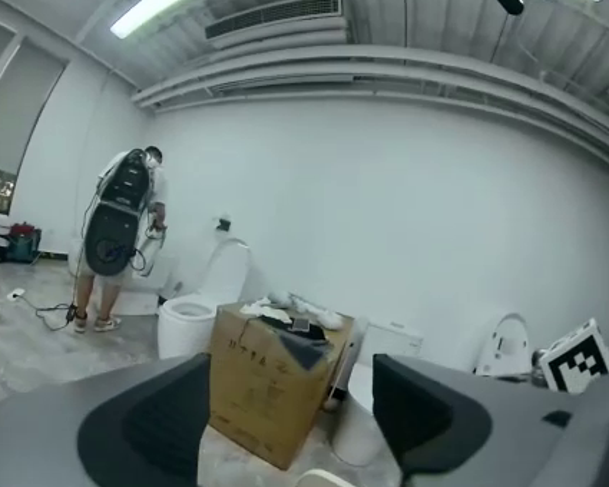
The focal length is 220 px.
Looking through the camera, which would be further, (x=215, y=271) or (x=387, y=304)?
(x=215, y=271)

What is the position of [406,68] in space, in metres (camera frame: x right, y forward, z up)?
(0.769, 1.299, 1.315)

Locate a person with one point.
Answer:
(159,185)

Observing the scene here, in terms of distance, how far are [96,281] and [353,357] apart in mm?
1939

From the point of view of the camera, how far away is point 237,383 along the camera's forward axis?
797mm

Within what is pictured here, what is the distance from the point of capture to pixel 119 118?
2180 mm

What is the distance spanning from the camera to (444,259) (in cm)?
135.7

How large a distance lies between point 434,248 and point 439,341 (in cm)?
64.8

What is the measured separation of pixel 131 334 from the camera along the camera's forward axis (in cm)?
129.4

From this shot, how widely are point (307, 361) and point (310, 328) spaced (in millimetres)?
244

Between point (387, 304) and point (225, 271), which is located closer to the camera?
point (387, 304)

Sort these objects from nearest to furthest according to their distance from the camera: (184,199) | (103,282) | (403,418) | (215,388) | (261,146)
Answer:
(403,418) → (215,388) → (103,282) → (261,146) → (184,199)

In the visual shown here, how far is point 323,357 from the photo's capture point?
731 mm

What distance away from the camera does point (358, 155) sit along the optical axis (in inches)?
64.55

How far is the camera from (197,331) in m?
1.142

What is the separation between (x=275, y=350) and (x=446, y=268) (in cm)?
125.3

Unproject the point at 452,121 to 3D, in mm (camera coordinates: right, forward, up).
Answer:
(1201, 1456, 1001)

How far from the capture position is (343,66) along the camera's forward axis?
4.740 ft
